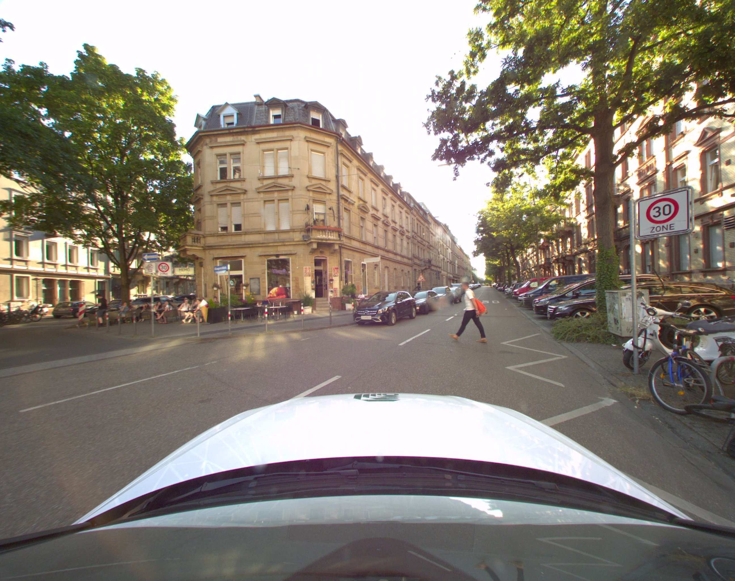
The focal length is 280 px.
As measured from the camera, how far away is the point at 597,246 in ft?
25.8

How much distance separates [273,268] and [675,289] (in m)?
21.2

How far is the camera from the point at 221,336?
10519 mm

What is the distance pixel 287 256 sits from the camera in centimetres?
1840

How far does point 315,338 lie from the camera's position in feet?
30.5

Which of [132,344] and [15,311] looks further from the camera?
[15,311]

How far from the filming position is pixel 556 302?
1044cm

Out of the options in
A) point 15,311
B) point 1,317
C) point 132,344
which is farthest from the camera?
point 15,311

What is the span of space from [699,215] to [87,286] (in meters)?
50.0

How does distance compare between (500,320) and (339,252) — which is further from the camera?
(339,252)

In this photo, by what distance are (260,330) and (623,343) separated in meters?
11.4

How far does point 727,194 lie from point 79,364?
997 inches

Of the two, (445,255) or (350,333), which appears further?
(445,255)

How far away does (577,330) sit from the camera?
7517 millimetres

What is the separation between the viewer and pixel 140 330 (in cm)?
1284

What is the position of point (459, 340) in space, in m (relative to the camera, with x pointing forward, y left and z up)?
(7.91, -2.50, -1.47)

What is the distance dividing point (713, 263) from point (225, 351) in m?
22.3

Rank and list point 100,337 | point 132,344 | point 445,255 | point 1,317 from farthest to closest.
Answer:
point 445,255 > point 1,317 > point 100,337 > point 132,344

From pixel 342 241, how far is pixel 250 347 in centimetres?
1322

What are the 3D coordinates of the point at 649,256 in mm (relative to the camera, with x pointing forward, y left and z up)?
(18928, -19082, 2221)

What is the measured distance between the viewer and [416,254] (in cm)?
4029

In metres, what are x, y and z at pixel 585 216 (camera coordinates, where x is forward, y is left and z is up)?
(30.35, -23.44, 7.86)

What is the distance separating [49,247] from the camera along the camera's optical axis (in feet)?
92.0
